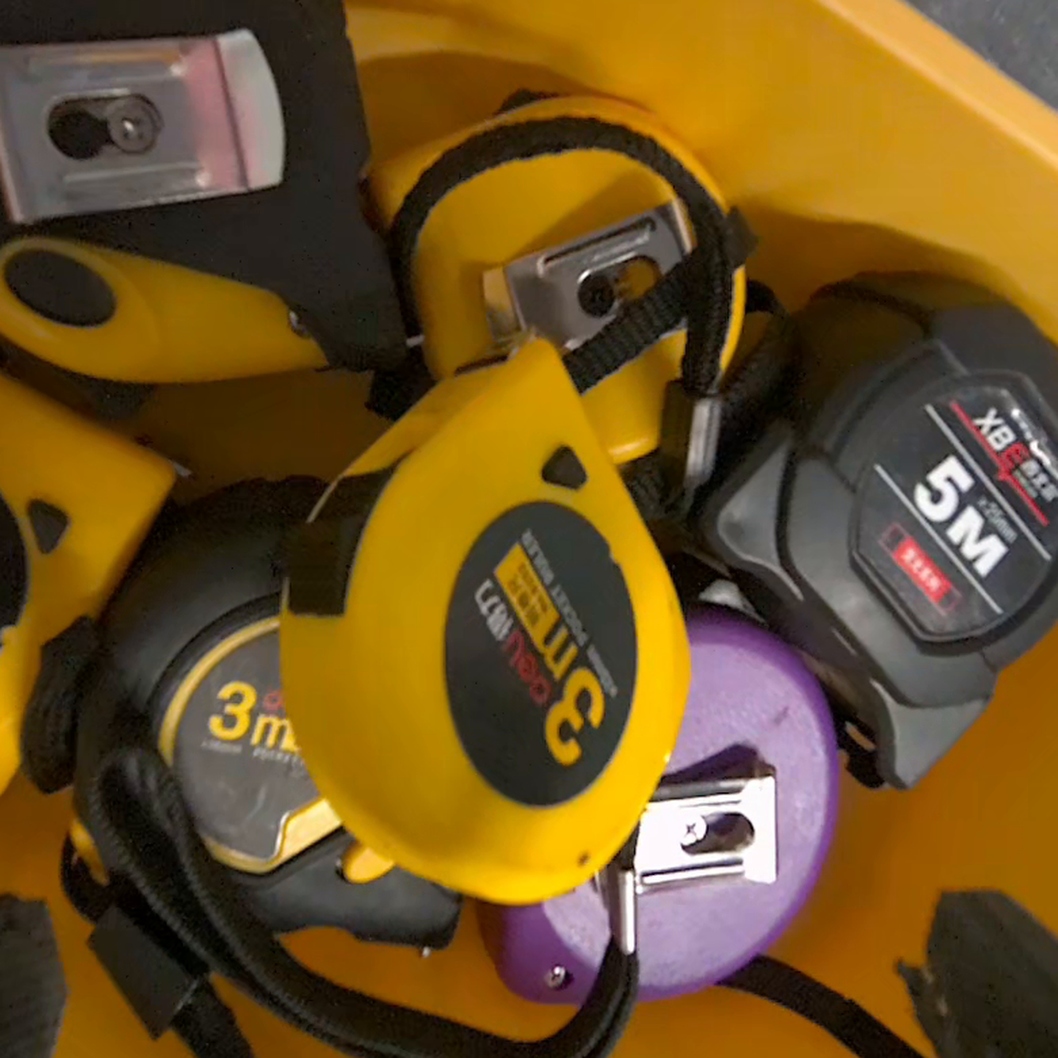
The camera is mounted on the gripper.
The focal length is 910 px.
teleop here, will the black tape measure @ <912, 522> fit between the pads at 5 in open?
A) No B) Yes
B)

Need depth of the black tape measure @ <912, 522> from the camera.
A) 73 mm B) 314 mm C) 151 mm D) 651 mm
C)

